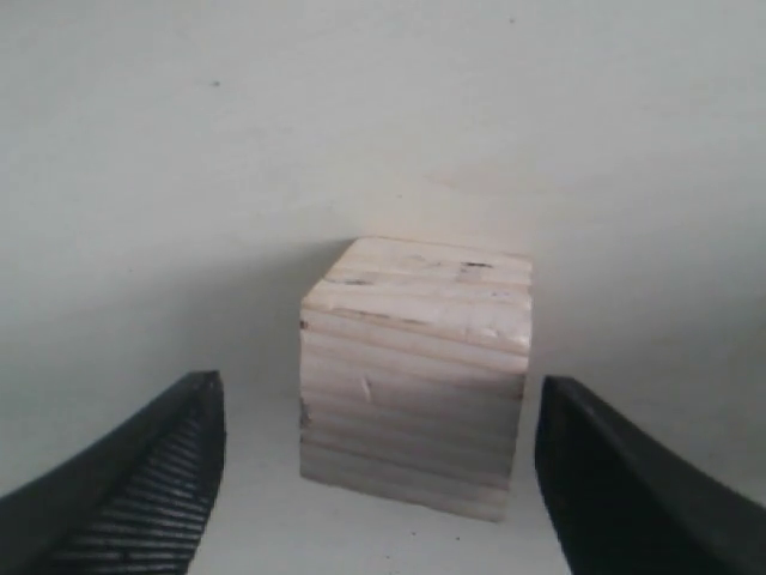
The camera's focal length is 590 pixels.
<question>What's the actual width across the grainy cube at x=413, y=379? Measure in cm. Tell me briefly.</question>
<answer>The width across the grainy cube at x=413, y=379 works out to 5.0 cm.</answer>
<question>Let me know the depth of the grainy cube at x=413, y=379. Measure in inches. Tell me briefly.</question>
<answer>In camera coordinates, the grainy cube at x=413, y=379 has a depth of 5.1 in.</answer>
